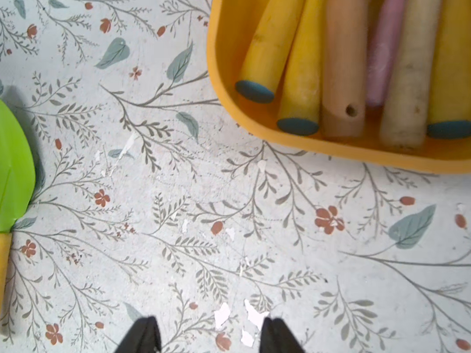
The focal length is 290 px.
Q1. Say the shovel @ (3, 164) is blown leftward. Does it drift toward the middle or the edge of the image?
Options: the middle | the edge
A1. the edge

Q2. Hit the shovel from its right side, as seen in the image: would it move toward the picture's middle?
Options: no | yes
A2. no

